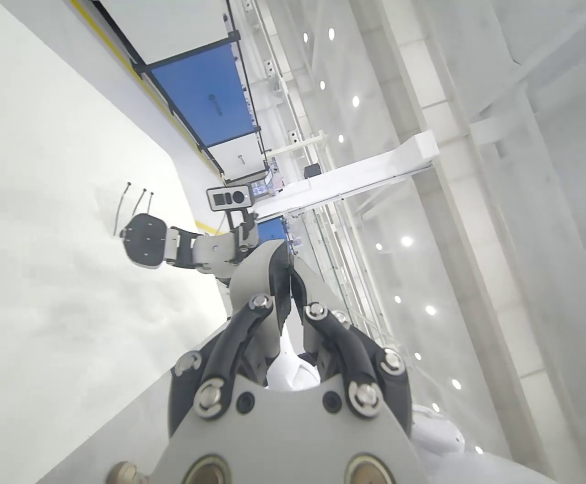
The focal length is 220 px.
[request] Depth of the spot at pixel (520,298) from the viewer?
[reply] approx. 8.2 feet
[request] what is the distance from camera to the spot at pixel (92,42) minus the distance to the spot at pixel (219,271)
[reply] approx. 3.3 feet
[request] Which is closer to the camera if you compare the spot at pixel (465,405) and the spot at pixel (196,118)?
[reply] the spot at pixel (196,118)
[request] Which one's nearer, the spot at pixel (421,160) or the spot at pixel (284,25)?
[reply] the spot at pixel (421,160)
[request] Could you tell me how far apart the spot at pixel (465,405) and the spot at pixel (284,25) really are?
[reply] approx. 26.8 feet
